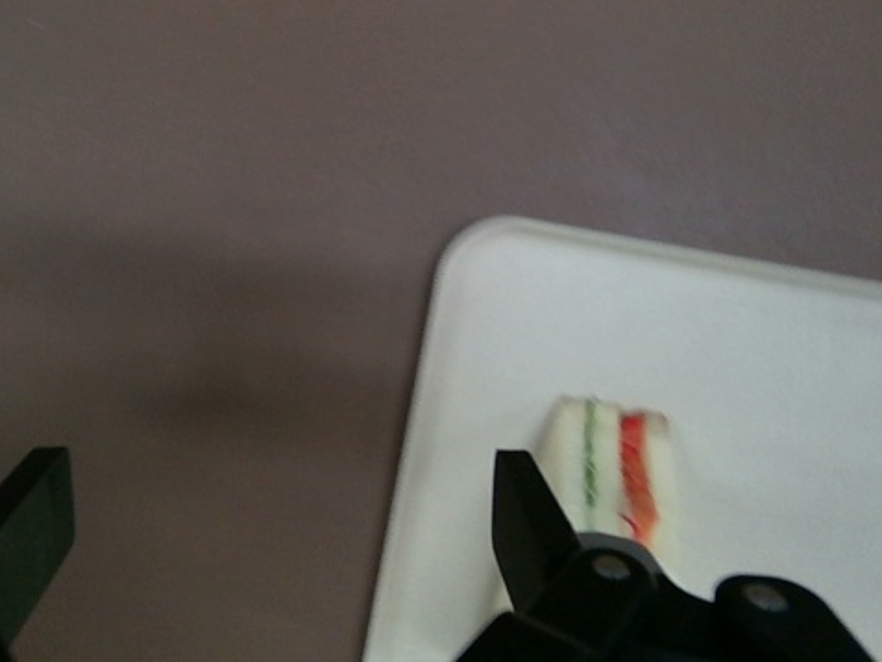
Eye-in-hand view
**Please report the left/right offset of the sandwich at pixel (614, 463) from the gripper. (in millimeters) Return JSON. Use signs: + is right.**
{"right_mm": 135}

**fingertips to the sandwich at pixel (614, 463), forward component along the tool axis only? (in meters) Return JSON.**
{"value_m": 0.143}

